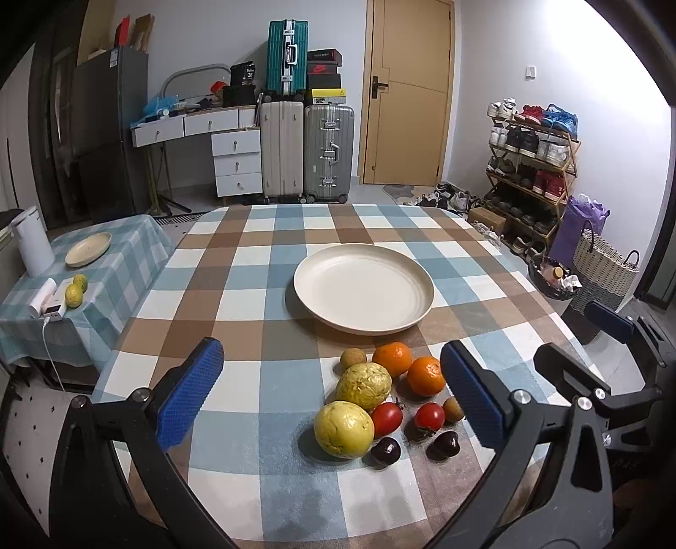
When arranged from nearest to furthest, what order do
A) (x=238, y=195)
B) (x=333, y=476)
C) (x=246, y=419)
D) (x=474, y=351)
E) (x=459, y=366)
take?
(x=459, y=366), (x=333, y=476), (x=246, y=419), (x=474, y=351), (x=238, y=195)

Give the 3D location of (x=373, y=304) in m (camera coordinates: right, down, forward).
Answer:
(0.066, 0.062, 0.398)

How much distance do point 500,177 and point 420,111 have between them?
50.90 inches

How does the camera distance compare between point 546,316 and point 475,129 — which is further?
point 475,129

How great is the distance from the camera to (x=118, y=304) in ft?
2.039

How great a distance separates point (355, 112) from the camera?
2367mm

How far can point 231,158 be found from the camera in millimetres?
1804

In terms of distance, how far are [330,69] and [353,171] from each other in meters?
1.293

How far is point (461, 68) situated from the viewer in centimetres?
214.0

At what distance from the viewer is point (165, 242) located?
1.053 m

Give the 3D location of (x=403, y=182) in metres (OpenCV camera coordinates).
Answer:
(0.863, -0.987, 2.932)

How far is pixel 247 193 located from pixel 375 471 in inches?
83.67

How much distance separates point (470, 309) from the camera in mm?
396

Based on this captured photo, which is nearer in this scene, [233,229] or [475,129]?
[233,229]

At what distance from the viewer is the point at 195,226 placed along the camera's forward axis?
614 millimetres

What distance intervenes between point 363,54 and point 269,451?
2932mm

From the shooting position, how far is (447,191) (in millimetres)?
2611

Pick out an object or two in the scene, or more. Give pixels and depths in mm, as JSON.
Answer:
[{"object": "counter", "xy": [254, 270], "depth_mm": 466}, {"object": "fruits", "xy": [380, 397], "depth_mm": 231}, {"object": "cream plate", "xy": [363, 292], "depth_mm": 423}]
